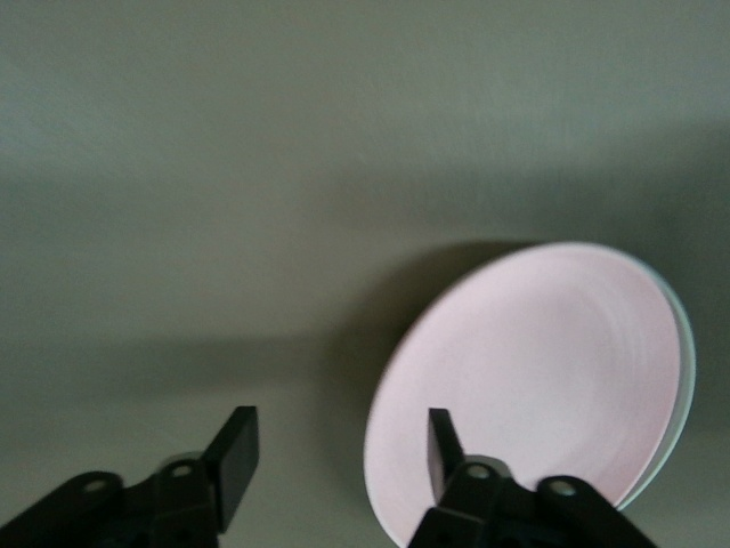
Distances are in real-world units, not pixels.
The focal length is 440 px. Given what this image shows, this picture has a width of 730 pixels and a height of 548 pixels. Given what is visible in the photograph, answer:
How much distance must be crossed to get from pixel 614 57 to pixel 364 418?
23.7 cm

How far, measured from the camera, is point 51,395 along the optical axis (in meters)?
0.223

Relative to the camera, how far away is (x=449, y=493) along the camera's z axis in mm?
103

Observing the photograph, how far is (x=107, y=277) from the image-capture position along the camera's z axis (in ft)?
0.701

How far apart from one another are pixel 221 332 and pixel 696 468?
33.2 centimetres

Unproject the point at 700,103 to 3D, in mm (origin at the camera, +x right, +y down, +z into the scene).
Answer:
(182, -96, 240)

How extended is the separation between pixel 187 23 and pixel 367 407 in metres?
0.212

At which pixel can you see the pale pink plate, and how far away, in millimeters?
[536, 378], 250 millimeters

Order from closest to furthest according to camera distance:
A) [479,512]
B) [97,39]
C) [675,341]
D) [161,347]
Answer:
[479,512] → [97,39] → [161,347] → [675,341]

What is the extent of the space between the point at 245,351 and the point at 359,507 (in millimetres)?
125

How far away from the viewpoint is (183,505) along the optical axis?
3.69 inches

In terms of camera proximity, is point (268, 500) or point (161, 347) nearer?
point (161, 347)

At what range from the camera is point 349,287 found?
0.235m

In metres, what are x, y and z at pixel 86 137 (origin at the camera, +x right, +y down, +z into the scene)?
(-0.127, -0.063, 0.197)

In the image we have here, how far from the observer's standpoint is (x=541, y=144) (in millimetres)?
232

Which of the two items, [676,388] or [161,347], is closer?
[161,347]

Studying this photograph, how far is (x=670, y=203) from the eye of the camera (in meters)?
0.252

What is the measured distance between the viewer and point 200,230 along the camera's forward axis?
0.706ft
